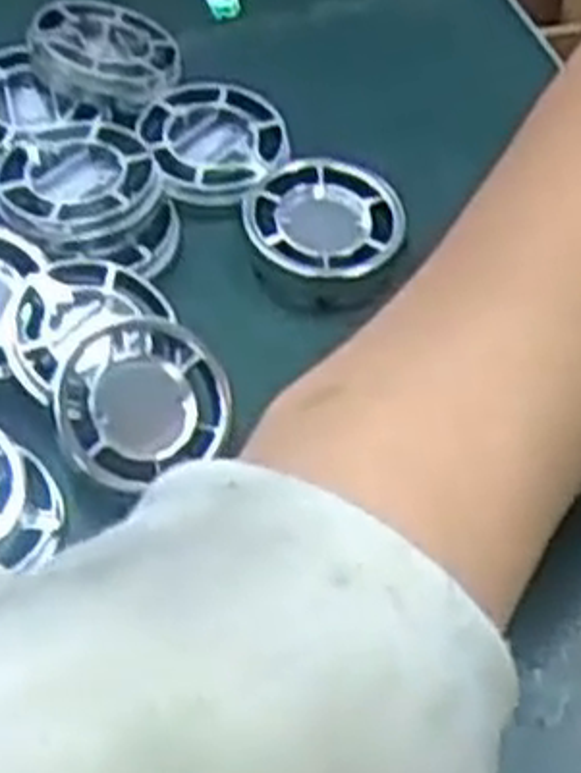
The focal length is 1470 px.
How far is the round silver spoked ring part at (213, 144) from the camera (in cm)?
37.6
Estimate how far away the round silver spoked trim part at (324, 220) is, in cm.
35.9
